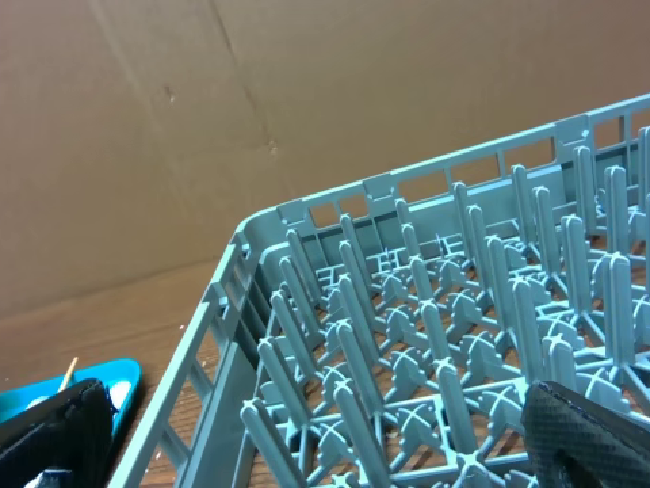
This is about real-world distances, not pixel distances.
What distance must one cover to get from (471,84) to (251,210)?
1.098 feet

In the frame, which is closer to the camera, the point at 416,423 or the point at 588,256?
the point at 416,423

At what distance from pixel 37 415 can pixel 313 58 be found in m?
0.526

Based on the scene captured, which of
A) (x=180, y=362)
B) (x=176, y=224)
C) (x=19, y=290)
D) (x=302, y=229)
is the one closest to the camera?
(x=180, y=362)

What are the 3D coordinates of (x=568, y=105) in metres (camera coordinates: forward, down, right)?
(0.533, -0.168, 0.295)

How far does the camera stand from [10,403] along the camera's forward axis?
1.548ft

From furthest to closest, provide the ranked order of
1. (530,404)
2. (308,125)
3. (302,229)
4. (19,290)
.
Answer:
(19,290) → (308,125) → (302,229) → (530,404)

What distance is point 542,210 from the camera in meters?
0.339

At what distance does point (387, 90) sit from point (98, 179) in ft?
1.405

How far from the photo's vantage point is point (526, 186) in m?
0.388

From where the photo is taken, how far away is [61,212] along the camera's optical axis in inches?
26.07

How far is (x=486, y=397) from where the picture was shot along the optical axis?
26.4cm

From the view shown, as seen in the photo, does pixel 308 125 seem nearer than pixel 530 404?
No

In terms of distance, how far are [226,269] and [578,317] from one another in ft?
0.887

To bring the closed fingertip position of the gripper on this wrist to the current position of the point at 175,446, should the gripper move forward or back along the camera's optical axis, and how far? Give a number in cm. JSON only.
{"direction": "forward", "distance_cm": 13.8}

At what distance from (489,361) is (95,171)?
58.2 cm

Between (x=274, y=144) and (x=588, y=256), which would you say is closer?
(x=588, y=256)

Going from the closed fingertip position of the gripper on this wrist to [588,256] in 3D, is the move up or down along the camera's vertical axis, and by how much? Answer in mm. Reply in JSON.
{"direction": "up", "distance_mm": 26}

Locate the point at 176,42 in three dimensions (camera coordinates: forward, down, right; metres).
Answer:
(0.535, -0.248, -0.183)

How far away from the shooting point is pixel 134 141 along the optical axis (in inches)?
23.60

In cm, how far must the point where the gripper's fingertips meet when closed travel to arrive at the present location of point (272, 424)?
15.3

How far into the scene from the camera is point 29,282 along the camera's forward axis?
2.396 ft

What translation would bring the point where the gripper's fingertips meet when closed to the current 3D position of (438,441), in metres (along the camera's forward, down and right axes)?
(0.170, 0.084, 0.070)

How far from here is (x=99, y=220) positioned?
0.662 m

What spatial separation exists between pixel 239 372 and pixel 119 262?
0.457 meters

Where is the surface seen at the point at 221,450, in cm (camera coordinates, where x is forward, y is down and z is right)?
(27.0, 12.8, -6.4)

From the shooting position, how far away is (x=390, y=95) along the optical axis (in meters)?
0.544
